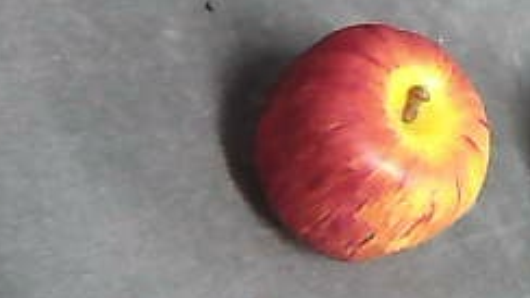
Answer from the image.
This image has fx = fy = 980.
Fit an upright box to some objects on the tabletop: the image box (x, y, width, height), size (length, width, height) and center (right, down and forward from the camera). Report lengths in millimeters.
1. red apple: [254, 24, 237, 237]; [68, 60, 63]; [29, 3, 323] mm

